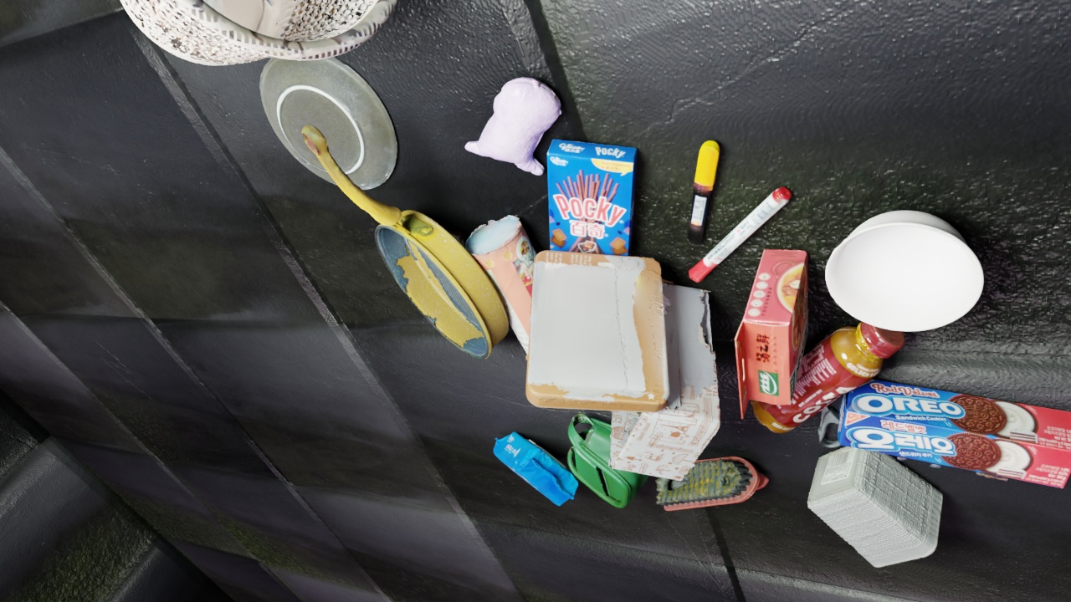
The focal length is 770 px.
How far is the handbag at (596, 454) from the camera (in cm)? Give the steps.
Edges: (570, 420), (629, 502)
True span: about 13.8 cm
Span in pixels = sqrt((629 - 570)^2 + (502 - 420)^2) = 101 px
Distance from the camera = focal length * true span / span in pixels = 770 * 13.8 / 101 = 105.2 cm
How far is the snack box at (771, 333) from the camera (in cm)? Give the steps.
Edges: (780, 249), (762, 403)
True span: about 14.8 cm
Span in pixels = sqrt((780 - 762)^2 + (403 - 249)^2) = 155 px
Distance from the camera = focal length * true span / span in pixels = 770 * 14.8 / 155 = 73.5 cm
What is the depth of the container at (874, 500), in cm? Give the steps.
Edges: (807, 503), (942, 503)
True span: about 15.5 cm
Span in pixels = 942 - 807 = 135 px
Distance from the camera = focal length * true span / span in pixels = 770 * 15.5 / 135 = 88.4 cm
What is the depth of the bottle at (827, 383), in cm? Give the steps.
Edges: (765, 427), (883, 329)
True span: about 15.6 cm
Span in pixels = sqrt((883 - 765)^2 + (427 - 329)^2) = 153 px
Distance from the camera = focal length * true span / span in pixels = 770 * 15.6 / 153 = 78.5 cm
